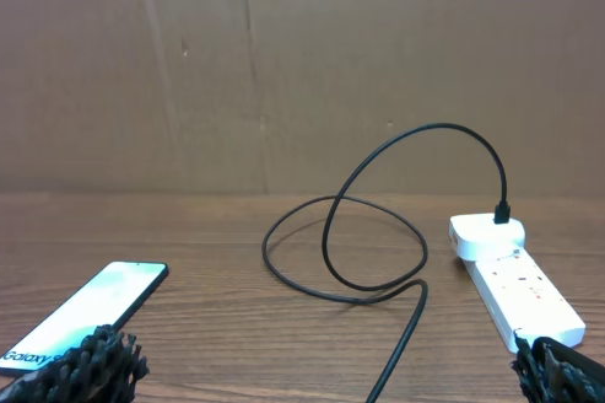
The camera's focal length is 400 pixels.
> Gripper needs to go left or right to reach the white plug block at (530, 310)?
right
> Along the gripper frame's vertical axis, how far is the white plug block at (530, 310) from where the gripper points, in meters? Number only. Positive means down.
0.146
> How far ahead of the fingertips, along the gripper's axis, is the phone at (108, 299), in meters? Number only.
0.250
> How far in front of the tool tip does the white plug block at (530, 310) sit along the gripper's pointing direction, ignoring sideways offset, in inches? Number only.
7.9
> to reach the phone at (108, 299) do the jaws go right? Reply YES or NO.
NO
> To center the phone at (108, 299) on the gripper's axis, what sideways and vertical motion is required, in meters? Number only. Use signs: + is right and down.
-0.229, 0.175
